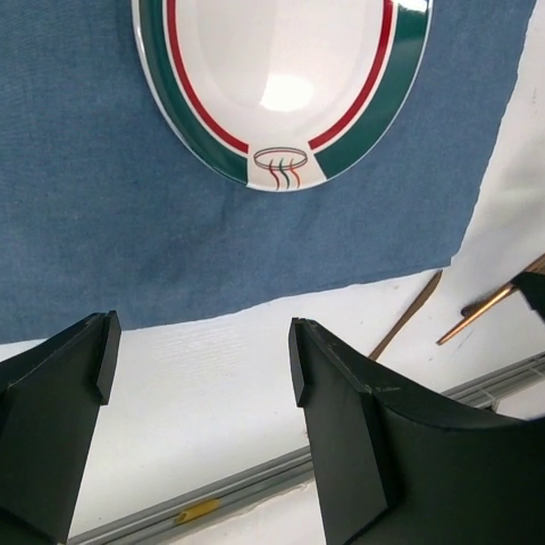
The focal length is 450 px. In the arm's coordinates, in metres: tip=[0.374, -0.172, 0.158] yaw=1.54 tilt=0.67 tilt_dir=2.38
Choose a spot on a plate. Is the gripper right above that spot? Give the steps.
Plate: at (281, 91)
Spot straight below the gripper: (102, 224)
Error right in the image ≈ 0.117 m
Error up in the image ≈ 0.072 m
Image right, in the arm's axes = (cos(yaw), sin(yaw)) = (cos(1.54), sin(1.54)) = (0.031, 1.000)
Image up, in the arm's axes = (-sin(yaw), cos(yaw)) = (-1.000, 0.031)
Move = error right × image right + error up × image up = 0.117 × (0.031, 1.000) + 0.072 × (-1.000, 0.031) = (-0.068, 0.119) m
Goal = tip + move = (0.374, -0.172) + (-0.068, 0.119) = (0.306, -0.053) m
Length of the move = √((-0.068)² + 0.119²) = 0.137 m
Lined up (within 0.02 m)? 0.137 ≥ 0.02, so no
